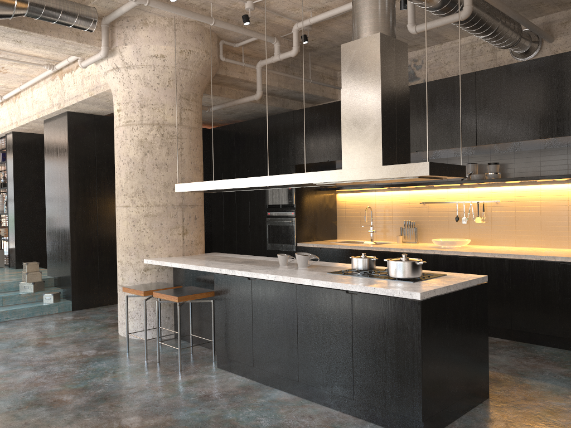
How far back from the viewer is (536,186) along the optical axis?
615 centimetres

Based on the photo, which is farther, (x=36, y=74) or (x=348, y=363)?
(x=36, y=74)

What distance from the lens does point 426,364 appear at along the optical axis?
3.17 m

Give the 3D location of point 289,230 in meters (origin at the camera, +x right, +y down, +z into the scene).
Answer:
(0.06, 0.27, 7.84)

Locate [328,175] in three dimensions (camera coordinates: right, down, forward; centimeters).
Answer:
(34, -31, 392)

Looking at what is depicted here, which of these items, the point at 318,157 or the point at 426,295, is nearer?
the point at 426,295

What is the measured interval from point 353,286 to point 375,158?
0.97 m

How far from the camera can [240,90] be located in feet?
24.7

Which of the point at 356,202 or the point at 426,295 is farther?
the point at 356,202

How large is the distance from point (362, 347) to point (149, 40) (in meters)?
4.06

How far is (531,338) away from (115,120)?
17.5 ft

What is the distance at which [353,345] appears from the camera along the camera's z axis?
11.5ft

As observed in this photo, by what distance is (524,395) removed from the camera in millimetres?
3870

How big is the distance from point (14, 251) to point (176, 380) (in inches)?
254

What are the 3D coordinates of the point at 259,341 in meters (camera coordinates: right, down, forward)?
(-0.22, 1.09, 4.22)

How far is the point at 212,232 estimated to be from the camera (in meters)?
9.29

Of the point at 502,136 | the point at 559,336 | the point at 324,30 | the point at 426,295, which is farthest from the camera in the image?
the point at 324,30

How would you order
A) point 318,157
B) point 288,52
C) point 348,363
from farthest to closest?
point 318,157 > point 288,52 > point 348,363

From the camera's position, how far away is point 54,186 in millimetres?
7867

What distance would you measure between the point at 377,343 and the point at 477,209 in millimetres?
3987

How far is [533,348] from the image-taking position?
16.8 ft

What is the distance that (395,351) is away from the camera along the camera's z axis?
3.26 metres

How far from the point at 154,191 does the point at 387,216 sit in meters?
3.70
